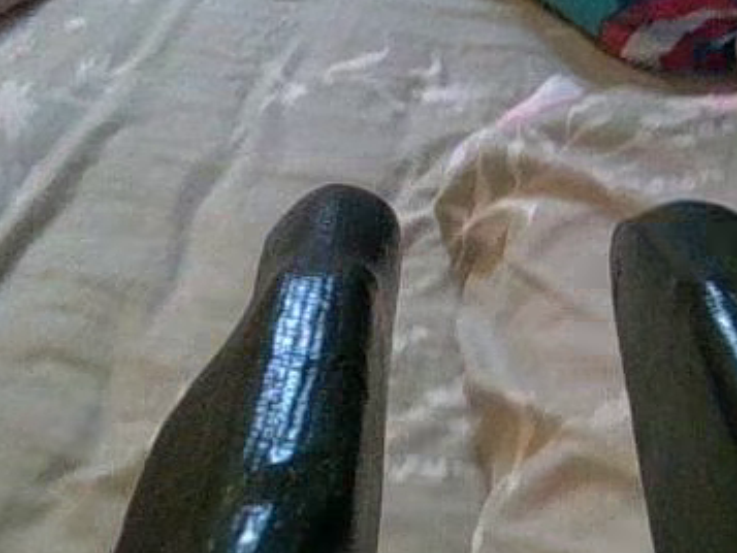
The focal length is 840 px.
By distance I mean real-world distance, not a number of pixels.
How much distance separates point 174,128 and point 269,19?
183 mm

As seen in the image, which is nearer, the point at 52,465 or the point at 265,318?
the point at 265,318

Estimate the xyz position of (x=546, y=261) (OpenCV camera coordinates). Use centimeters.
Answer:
(10.0, -0.9, 46.4)

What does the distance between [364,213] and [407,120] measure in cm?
61.3

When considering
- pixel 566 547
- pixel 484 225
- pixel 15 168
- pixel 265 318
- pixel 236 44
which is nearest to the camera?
pixel 265 318

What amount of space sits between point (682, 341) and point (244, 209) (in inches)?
22.47

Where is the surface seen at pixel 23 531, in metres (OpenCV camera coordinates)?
(-0.176, 0.130, 0.460)

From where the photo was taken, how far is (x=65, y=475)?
481 millimetres

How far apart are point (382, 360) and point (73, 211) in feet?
1.952

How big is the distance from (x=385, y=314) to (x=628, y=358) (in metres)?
0.034

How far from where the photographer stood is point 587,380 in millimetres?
391

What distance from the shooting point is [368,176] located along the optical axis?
0.651 m

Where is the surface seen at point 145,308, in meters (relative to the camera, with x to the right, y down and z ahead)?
(-0.145, 0.020, 0.566)

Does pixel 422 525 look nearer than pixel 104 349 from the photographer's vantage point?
Yes

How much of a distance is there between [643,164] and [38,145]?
472 mm

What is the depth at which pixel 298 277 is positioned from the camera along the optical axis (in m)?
0.079

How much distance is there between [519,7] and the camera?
79.8 cm

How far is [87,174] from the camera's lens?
65.9 centimetres

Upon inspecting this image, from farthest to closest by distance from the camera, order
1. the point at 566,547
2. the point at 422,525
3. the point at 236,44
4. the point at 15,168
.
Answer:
the point at 236,44 → the point at 15,168 → the point at 422,525 → the point at 566,547

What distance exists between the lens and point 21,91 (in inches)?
28.91

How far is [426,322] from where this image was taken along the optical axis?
1.808 ft

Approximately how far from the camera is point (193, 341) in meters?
0.544

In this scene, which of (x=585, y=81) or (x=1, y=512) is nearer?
(x=1, y=512)
